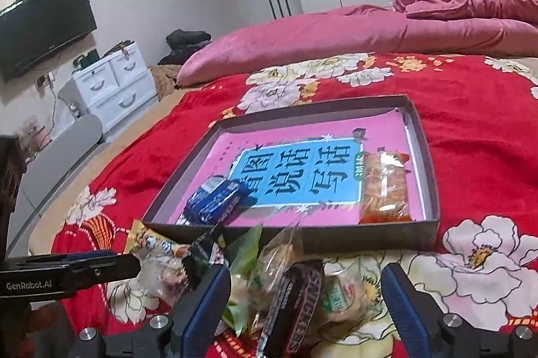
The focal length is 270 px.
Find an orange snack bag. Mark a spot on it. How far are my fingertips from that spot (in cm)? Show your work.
Where the fingertips would meet: pixel (309, 271), depth ≈ 12.9 cm
Orange snack bag: pixel (385, 186), depth ≈ 22.0 cm
Ahead = object depth - fingertip depth = 22.0 - 12.9 = 9.1 cm
Right of the fingertips ≈ 6.5 cm
Down from the fingertips ≈ -4.6 cm
Total distance = sqrt(ahead^2 + right^2 + down^2) = sqrt(9.1^2 + 6.5^2 + (-4.6)^2) = 12.1 cm
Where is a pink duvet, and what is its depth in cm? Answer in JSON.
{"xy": [463, 16], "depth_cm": 53.2}
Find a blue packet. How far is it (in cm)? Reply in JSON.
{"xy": [215, 200], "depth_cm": 26.7}
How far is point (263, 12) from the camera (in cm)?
277.9
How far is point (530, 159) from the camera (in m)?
0.214
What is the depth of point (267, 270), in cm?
16.1
